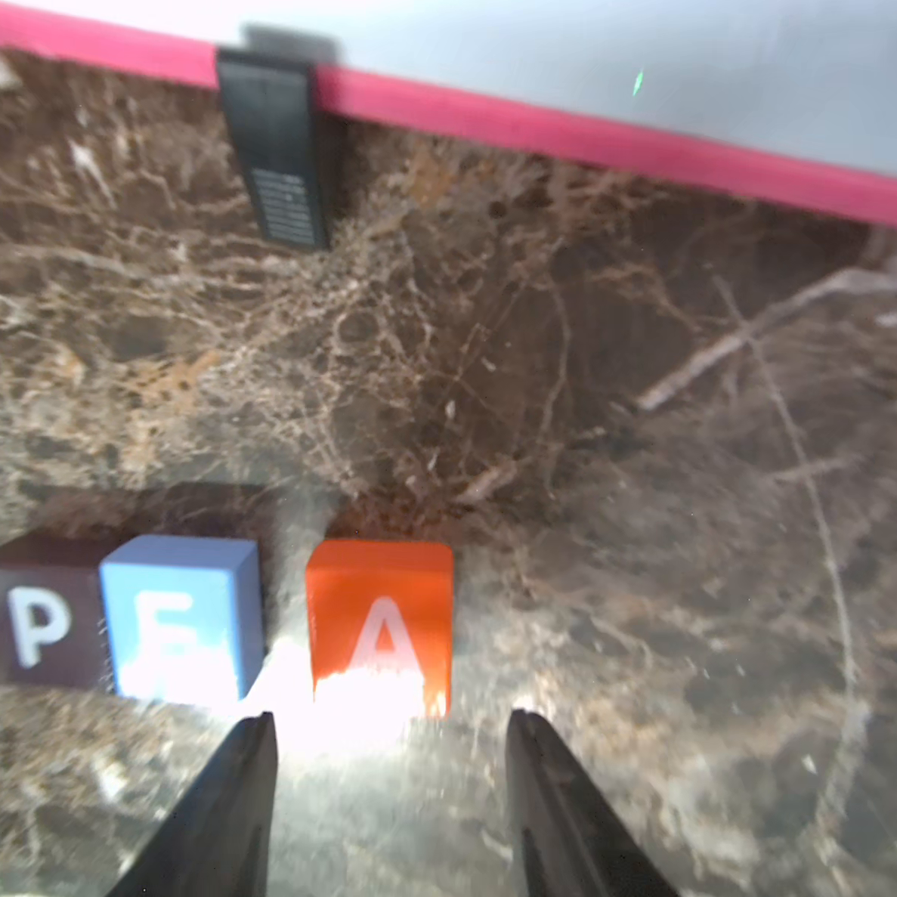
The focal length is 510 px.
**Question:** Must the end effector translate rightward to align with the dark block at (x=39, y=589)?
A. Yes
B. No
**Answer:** B. No

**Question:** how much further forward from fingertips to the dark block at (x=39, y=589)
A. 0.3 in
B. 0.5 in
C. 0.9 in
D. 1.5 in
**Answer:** C. 0.9 in

